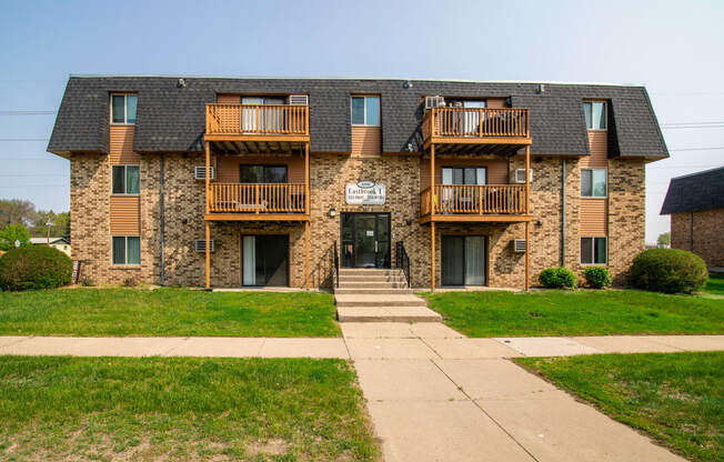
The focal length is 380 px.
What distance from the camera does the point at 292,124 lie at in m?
13.8

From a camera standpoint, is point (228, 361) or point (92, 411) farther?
point (228, 361)

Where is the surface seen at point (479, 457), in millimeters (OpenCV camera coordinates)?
(1006, 1940, 3225)

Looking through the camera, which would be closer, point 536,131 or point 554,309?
point 554,309

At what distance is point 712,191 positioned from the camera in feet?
88.3

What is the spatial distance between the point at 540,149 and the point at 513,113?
190 centimetres

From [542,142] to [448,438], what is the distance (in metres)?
14.2

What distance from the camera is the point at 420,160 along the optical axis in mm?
15211

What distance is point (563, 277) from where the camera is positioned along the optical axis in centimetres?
1461

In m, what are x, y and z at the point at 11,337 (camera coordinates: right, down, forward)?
(-6.56, 1.99, 7.03)

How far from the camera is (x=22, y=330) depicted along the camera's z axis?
7.46 meters

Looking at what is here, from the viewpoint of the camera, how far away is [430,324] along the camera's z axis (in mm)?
8945

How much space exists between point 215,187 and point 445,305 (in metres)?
9.13

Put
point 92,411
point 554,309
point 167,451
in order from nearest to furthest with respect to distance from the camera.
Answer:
point 167,451
point 92,411
point 554,309

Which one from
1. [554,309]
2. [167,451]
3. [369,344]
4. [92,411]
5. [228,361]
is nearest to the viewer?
[167,451]

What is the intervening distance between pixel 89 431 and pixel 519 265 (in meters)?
14.9

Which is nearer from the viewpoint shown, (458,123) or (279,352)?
(279,352)

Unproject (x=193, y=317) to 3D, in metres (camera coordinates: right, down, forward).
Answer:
(-4.04, 2.07, 9.02)

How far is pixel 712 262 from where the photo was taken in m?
26.1

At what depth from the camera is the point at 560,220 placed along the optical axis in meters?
15.5

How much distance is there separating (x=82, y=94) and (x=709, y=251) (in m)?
38.2

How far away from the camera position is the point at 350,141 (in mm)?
14438

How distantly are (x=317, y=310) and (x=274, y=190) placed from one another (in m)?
5.61
